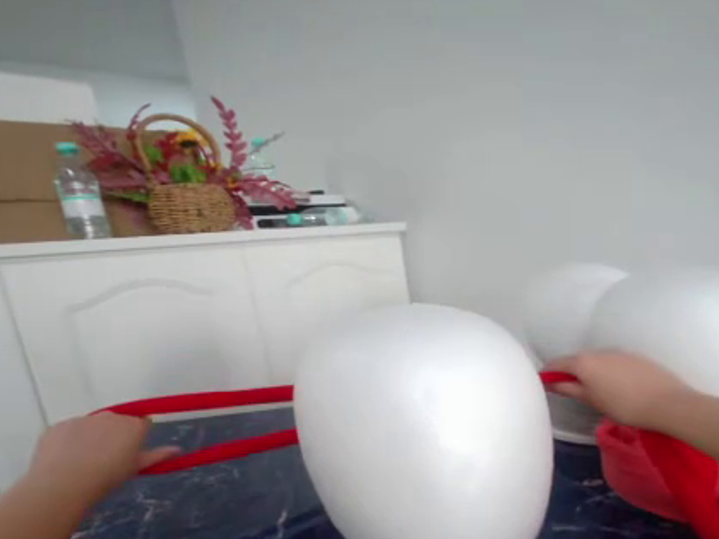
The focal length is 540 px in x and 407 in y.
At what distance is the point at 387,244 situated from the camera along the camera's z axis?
1242 mm

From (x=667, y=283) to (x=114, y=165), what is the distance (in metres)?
0.948

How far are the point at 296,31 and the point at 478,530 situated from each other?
1.607m

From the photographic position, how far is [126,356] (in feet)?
3.055

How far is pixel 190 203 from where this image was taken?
99.3 centimetres

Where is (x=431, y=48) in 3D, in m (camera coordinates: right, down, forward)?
(0.156, -0.608, 1.213)

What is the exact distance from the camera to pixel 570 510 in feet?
1.528

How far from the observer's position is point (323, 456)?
29.3 centimetres

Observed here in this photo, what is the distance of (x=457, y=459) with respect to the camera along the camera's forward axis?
253mm

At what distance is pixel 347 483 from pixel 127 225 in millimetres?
896

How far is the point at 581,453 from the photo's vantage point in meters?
0.619

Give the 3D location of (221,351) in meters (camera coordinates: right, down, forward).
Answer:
(-0.260, 0.210, 1.017)

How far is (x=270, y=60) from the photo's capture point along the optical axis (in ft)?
5.165

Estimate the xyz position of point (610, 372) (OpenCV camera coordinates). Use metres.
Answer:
(0.183, 0.099, 0.374)

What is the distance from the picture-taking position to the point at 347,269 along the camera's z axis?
1.160m
